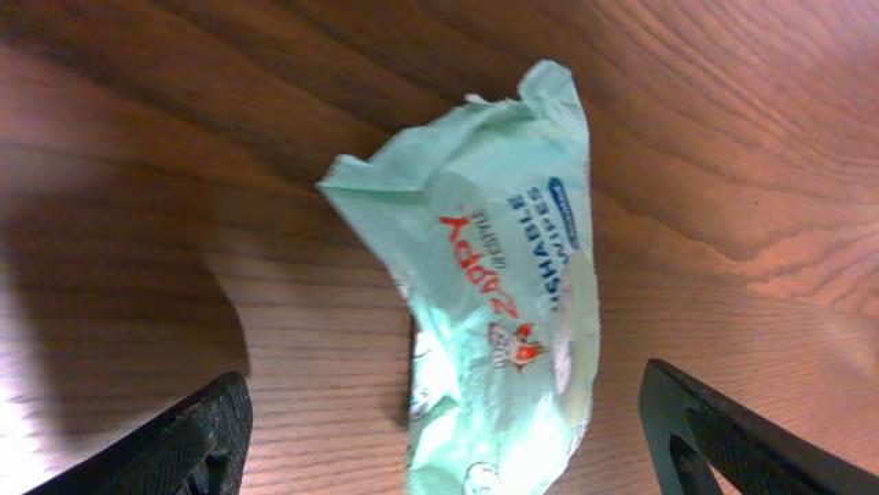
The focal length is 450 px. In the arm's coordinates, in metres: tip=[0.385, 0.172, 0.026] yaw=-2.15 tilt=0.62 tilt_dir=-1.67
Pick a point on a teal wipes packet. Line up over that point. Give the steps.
Teal wipes packet: pixel (462, 204)
Going straight down, the gripper lands at: (373, 358)
Offset right in the image ≈ 0.011 m
Offset up in the image ≈ 0.042 m
Image right, in the arm's axes = (cos(yaw), sin(yaw)) = (cos(-2.15), sin(-2.15)) = (-0.547, -0.837)
Image up, in the arm's axes = (-sin(yaw), cos(yaw)) = (0.837, -0.547)
Move = offset right × image right + offset up × image up = 0.011 × (-0.547, -0.837) + 0.042 × (0.837, -0.547) = (0.029, -0.032) m
Goal = tip + move = (0.385, 0.172) + (0.029, -0.032) = (0.414, 0.140) m
Length of the move = √(0.029² + (-0.032)²) = 0.043 m
Lined up already (within 0.02 m)? 0.043 ≥ 0.02, so no
